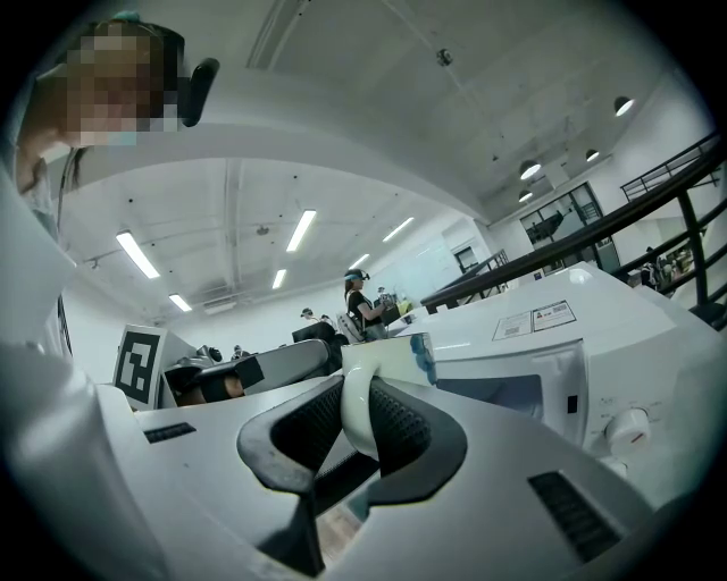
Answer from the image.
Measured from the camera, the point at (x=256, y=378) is 0.1 metres away.
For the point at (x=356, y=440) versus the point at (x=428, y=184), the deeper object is the point at (x=428, y=184).
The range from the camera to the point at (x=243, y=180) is 2.0 metres.
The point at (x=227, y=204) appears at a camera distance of 2.1 metres.
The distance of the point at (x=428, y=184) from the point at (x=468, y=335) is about 2.2 metres.
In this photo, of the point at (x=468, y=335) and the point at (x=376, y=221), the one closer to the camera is the point at (x=468, y=335).
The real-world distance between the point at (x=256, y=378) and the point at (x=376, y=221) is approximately 5.4 metres.
